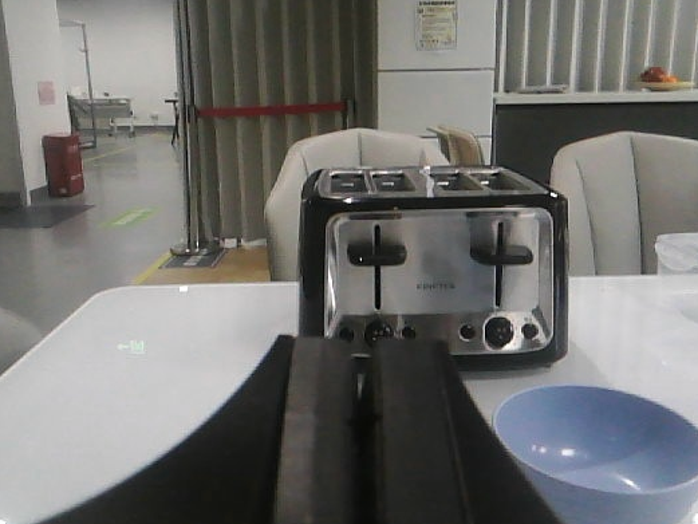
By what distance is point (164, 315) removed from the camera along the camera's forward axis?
828 millimetres

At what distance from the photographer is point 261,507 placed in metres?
0.073

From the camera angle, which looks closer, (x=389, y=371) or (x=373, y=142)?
(x=389, y=371)

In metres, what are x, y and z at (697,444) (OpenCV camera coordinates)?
(0.224, 0.117, 0.426)

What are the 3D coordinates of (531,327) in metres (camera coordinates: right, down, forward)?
(0.174, 0.063, 0.629)

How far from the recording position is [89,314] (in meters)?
0.837

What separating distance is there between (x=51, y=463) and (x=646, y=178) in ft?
4.238

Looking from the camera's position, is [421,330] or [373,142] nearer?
[421,330]

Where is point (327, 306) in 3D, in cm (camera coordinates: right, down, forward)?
(-2.0, 4.2, 62.3)

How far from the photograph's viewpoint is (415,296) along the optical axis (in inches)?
24.61

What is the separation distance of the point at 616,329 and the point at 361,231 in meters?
0.349

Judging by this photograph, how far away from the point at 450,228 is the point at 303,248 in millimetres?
141

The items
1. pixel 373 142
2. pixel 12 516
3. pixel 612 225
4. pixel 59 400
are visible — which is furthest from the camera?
pixel 373 142

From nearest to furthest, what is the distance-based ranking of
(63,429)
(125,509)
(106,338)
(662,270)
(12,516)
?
1. (125,509)
2. (12,516)
3. (63,429)
4. (106,338)
5. (662,270)

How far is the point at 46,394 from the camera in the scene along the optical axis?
630mm

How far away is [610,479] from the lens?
472mm

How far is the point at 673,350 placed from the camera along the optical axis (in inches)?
27.43

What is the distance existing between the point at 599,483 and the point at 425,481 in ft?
1.455

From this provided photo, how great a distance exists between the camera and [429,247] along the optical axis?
2.013 ft

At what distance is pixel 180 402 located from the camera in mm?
607

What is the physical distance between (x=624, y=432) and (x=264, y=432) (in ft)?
1.503

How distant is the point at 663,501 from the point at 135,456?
37.3cm

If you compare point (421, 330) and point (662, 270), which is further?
point (662, 270)
